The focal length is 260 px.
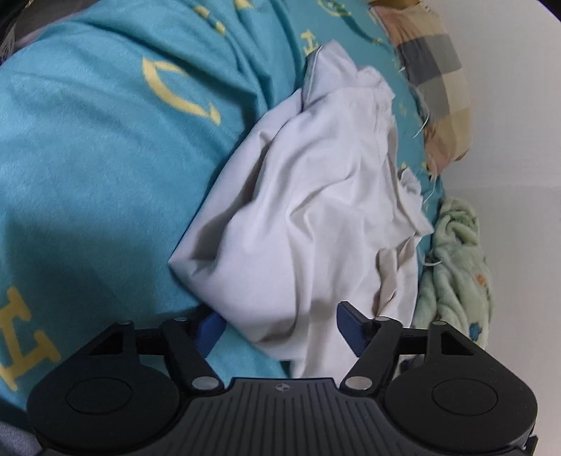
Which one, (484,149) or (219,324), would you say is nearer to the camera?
(219,324)

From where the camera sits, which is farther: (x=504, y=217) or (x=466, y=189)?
(x=466, y=189)

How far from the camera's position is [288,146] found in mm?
166

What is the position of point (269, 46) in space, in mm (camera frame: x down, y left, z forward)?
(-173, 12, 178)

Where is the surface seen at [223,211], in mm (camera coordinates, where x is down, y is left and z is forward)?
(-21, 35, 151)

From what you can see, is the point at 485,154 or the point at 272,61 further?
the point at 485,154

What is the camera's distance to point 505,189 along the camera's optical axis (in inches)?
42.31

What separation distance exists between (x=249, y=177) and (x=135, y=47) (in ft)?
0.398

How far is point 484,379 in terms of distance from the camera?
0.165 ft

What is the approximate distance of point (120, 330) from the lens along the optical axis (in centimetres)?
8.3

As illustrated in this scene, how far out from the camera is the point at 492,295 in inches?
22.76

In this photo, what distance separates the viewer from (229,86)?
152 mm

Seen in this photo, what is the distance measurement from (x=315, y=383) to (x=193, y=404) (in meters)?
0.031

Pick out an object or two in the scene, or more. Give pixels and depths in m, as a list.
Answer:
- checked pillow (435, 88): 0.729 m

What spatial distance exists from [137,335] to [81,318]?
0.158 ft

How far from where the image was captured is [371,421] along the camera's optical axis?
46 mm

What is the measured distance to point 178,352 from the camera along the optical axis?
75mm

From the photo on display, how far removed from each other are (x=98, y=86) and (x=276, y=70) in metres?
0.156
